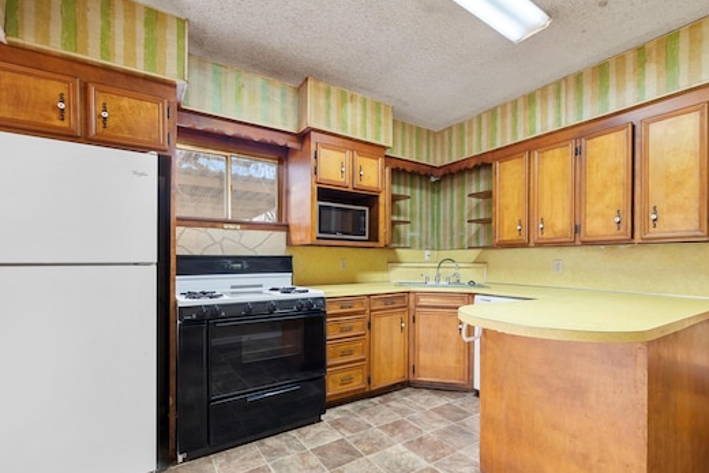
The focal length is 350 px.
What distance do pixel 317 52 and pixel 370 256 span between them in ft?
6.28

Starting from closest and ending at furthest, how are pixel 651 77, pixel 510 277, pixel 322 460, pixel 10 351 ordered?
pixel 10 351 < pixel 322 460 < pixel 651 77 < pixel 510 277

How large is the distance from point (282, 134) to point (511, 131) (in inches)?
78.8

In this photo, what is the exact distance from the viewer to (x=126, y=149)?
78.2 inches

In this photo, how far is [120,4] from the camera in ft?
6.50

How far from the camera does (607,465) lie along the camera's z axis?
4.13ft

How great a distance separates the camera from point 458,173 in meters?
3.97

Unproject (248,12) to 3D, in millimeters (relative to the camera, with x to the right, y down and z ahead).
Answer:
(-617, -1293, 2110)

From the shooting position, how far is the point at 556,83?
2.88 metres

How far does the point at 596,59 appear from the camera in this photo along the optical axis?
8.45 feet

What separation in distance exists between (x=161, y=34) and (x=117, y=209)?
1107 millimetres

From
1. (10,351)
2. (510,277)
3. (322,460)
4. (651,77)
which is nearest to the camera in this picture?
(10,351)

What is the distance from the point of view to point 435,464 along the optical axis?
1924 millimetres

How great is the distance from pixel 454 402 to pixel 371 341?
2.68ft

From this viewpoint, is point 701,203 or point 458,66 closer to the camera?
point 701,203

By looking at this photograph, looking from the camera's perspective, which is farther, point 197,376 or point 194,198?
point 194,198

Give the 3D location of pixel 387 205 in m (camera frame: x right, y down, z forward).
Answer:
(0.32, -0.29, 3.43)

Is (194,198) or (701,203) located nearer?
(701,203)

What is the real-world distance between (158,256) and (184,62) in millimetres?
1162

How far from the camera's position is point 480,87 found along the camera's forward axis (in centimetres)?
302

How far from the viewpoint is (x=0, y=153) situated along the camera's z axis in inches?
57.7

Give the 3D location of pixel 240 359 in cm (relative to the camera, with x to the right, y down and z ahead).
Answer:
(-71, 77, 214)

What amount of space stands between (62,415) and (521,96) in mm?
3768
